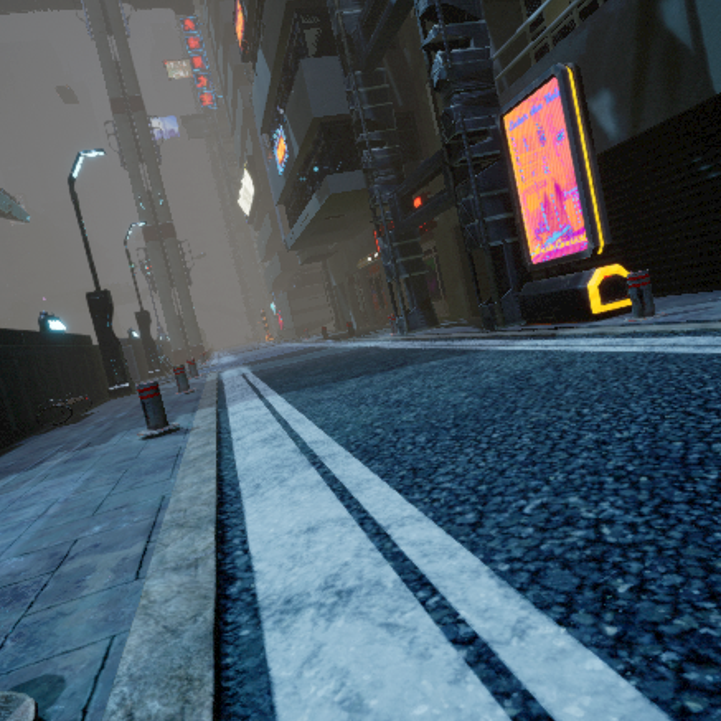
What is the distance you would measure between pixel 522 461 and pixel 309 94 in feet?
44.3

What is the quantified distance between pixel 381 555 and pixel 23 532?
8.30ft

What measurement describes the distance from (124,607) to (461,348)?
6.47m

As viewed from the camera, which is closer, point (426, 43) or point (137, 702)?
point (137, 702)

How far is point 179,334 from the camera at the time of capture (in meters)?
37.9

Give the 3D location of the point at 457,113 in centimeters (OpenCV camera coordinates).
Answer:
(161, -411, 873)

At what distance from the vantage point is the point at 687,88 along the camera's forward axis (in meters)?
7.09

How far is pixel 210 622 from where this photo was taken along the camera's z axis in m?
1.64

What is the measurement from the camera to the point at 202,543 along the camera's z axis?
2308 millimetres

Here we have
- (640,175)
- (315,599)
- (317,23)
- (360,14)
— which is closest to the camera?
(315,599)

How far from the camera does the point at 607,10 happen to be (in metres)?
7.97

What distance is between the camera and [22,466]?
5928mm

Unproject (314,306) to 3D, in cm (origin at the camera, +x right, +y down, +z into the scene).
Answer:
(-349, -412, 3963)

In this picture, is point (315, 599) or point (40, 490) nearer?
point (315, 599)

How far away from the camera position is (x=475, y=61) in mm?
8769

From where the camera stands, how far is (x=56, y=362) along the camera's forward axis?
38.5ft

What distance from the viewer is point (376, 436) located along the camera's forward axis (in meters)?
3.64

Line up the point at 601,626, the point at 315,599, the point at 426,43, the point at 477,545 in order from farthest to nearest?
the point at 426,43, the point at 477,545, the point at 315,599, the point at 601,626

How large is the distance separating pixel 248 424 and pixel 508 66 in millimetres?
9242

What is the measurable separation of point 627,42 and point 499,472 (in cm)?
815

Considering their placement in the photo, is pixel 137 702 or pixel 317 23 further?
pixel 317 23

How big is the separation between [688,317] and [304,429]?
4.19m

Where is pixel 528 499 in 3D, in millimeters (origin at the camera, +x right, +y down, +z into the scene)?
(657, 541, 2081)
